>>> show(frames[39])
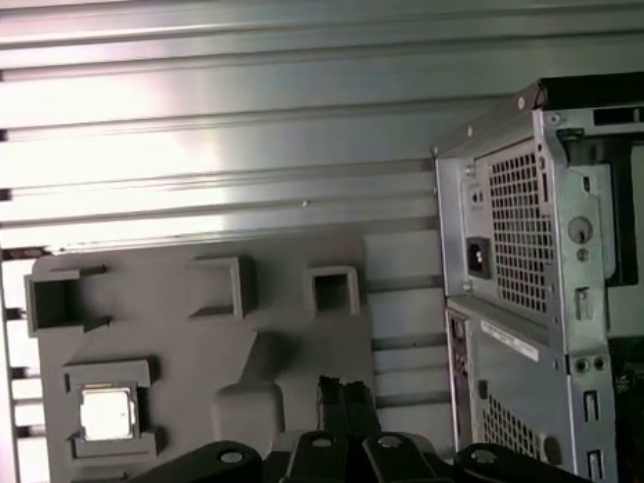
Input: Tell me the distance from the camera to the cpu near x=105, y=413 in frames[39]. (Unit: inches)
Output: 13.7
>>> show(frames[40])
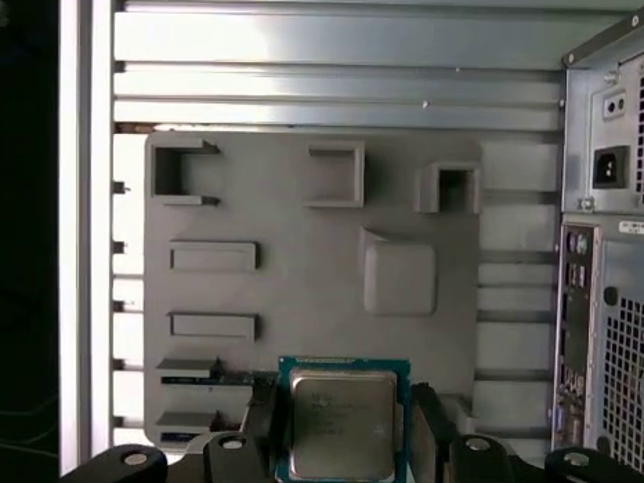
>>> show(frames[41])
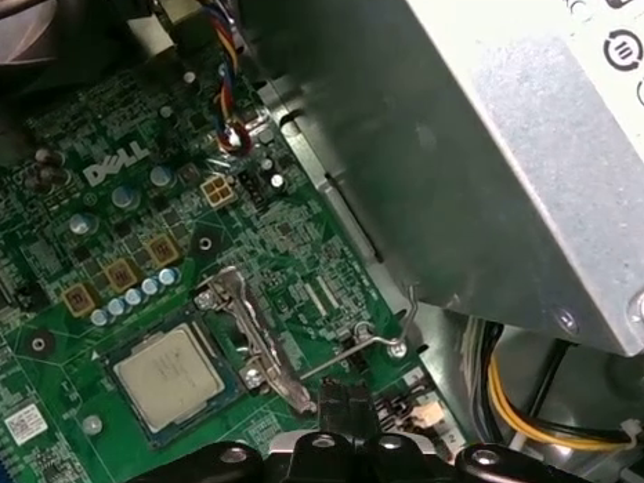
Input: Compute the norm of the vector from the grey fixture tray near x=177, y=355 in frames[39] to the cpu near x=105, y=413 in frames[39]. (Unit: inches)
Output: 2.2
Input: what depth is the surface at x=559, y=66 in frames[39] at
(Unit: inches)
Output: 14.5
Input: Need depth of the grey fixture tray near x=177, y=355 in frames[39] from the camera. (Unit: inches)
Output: 14.2
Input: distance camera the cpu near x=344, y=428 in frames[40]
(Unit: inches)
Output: 6.1
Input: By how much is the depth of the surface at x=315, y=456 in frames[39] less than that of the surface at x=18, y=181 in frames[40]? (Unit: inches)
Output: 42.5
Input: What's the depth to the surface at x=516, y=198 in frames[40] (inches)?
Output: 14.1
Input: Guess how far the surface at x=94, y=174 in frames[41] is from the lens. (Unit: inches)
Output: 8.6
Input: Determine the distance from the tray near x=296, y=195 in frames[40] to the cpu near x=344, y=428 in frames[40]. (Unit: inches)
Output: 8.5
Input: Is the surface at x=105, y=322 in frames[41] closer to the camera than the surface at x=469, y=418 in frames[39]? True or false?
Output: true
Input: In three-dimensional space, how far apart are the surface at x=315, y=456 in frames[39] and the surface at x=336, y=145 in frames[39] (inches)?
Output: 11.0
